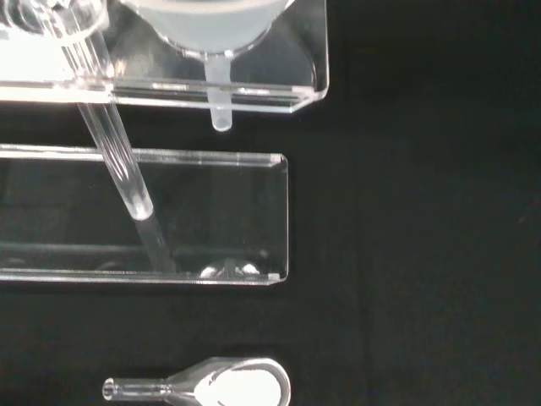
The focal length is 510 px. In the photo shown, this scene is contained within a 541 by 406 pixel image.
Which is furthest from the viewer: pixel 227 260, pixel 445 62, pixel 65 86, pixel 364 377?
pixel 445 62

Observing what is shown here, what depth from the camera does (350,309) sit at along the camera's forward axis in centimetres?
33.5

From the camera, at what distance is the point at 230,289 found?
1.100 feet

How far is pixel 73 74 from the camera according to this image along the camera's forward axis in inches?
7.21

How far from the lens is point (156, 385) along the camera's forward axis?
30.2cm

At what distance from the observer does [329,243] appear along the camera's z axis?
13.96 inches

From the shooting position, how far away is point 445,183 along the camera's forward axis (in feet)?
1.251

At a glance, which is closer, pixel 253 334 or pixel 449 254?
pixel 253 334

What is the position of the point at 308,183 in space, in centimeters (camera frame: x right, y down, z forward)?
(2.6, -1.5, 37.4)

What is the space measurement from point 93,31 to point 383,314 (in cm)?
24.1

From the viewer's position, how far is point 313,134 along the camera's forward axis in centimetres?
39.3

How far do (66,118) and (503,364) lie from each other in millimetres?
344

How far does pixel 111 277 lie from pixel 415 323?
0.198m

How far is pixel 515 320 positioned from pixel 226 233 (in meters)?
0.198

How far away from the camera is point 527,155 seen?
15.65 inches

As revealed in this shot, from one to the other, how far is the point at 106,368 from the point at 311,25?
0.756 ft

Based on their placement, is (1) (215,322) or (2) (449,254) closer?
(1) (215,322)

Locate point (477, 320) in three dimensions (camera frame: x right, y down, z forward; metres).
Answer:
(0.133, 0.075, 0.338)

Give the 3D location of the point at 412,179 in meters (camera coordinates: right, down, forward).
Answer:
(0.103, -0.018, 0.381)

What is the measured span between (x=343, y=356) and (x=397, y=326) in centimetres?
4.1

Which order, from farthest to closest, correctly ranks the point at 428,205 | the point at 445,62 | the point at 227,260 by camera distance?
the point at 445,62, the point at 428,205, the point at 227,260

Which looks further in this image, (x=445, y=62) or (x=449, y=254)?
(x=445, y=62)

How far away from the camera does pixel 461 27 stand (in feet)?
1.483
